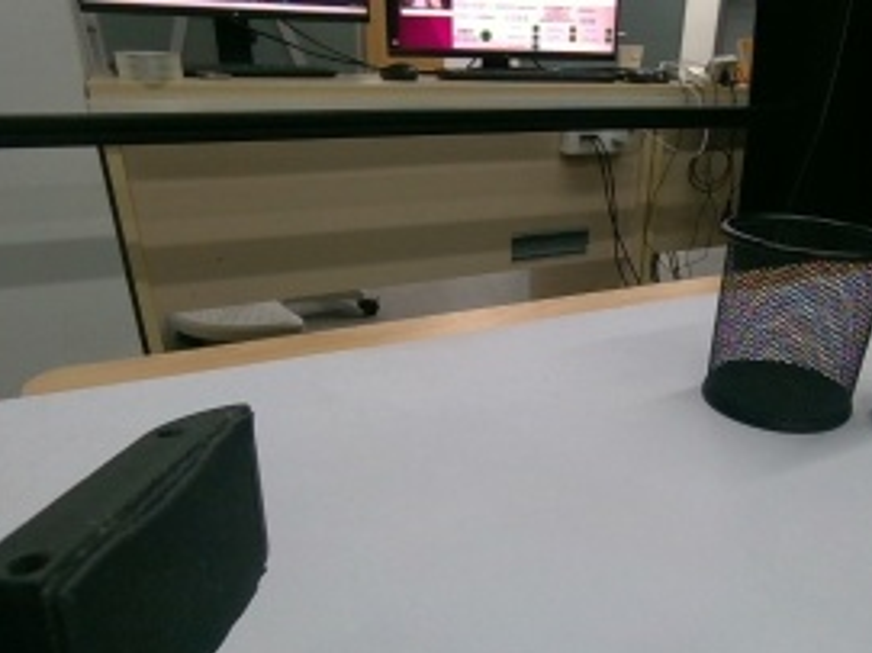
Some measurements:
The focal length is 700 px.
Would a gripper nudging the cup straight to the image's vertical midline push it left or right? left
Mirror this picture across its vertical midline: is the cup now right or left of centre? left
